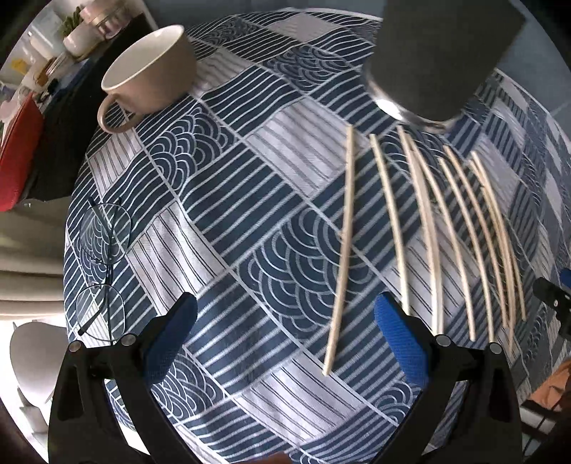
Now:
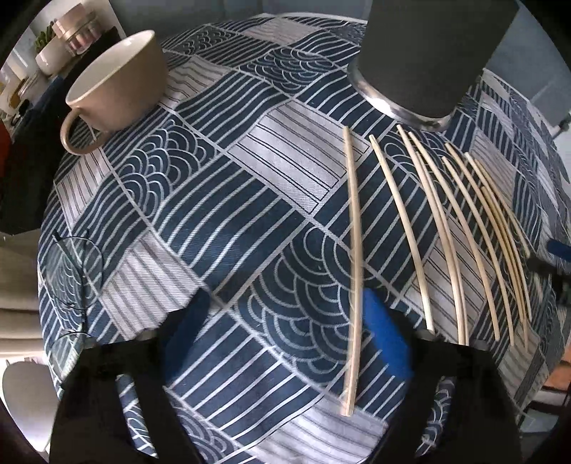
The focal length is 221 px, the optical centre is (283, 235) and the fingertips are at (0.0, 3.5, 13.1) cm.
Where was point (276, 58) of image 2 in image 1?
[296, 55]
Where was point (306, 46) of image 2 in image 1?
[325, 45]
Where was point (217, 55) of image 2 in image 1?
[242, 48]
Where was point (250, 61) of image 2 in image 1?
[272, 57]
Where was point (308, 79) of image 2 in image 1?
[322, 78]
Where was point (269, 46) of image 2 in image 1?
[290, 42]
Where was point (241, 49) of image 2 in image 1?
[264, 43]
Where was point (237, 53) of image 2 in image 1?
[260, 47]
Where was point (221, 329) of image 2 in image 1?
[223, 286]
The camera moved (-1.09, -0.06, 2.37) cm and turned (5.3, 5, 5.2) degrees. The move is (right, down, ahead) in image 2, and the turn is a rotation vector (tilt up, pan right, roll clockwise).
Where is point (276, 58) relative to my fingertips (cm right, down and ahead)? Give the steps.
Same point in image 1: (296, 55)
Lens distortion: too large to triangulate
Depth ≈ 14.1 cm
Right of the camera ≈ -0.6 cm
Down from the camera ≈ -14.9 cm
From the fingertips = (right, down, depth) − fingertips = (-0.6, -14.9, 14.1) − (0.0, 3.5, 13.1) = (-0.6, -18.4, 1.0) cm
Is that point where the fingertips would close? no
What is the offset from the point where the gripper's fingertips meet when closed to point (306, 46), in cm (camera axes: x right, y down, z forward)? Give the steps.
Same point in image 1: (325, 45)
Lens distortion: too large to triangulate
Depth ≈ 14.9 cm
Right of the camera ≈ 2.2 cm
Down from the camera ≈ -17.7 cm
From the fingertips = (right, down, depth) − fingertips = (2.2, -17.7, 14.9) − (0.0, 3.5, 13.1) = (2.2, -21.2, 1.8) cm
Is that point where the fingertips would close? no
